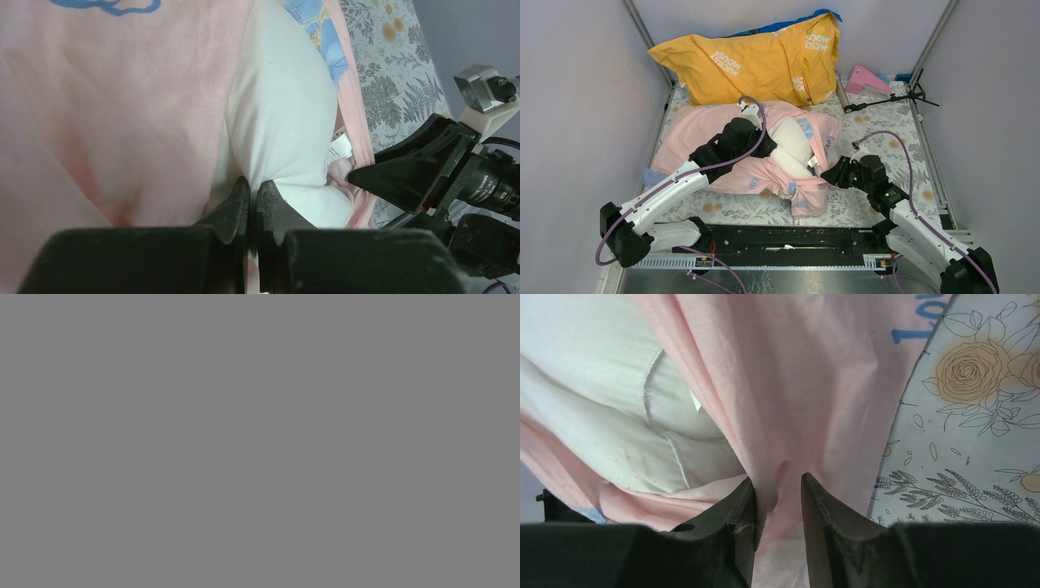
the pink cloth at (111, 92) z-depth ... 14.3 cm
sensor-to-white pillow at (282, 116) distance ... 16.3 cm
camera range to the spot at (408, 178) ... 28.0 cm
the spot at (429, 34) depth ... 60.3 cm
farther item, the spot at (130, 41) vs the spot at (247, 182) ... the spot at (130, 41)
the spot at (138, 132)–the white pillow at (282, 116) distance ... 8.3 cm
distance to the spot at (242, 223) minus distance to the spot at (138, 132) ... -6.1 cm
